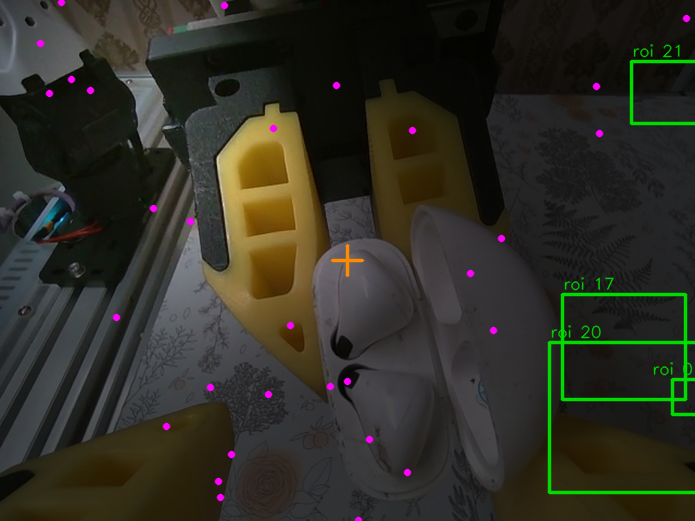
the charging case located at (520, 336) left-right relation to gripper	right
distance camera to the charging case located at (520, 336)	0.06 m
